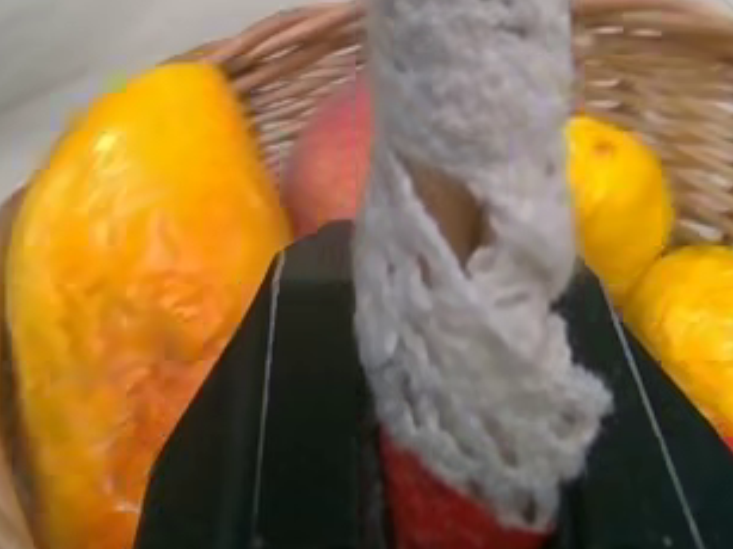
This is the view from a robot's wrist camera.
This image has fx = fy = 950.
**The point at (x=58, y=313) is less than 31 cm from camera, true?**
Yes.

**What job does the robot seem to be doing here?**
Picking or placing items at a basket

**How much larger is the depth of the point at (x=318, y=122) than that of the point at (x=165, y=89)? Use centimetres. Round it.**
Around 4 cm.

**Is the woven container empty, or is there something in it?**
It has several pieces of fruit in it.

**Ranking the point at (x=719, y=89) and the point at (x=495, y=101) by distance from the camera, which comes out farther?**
The point at (x=719, y=89).

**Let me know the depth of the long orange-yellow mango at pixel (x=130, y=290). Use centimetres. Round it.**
Around 16 cm.

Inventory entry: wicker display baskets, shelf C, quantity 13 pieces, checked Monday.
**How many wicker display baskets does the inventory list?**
13 pieces

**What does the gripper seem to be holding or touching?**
It seems to be touching something white with a rough, net-like texture.

